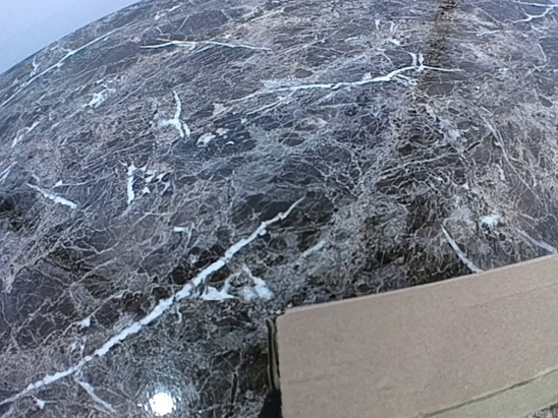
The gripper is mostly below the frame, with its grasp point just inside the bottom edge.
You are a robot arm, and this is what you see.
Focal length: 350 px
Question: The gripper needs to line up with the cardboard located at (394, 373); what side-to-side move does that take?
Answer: 1.0 in right.

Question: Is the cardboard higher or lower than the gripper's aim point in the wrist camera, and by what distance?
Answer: 0.8 in up.

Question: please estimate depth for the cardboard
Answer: Around 3.0 in.

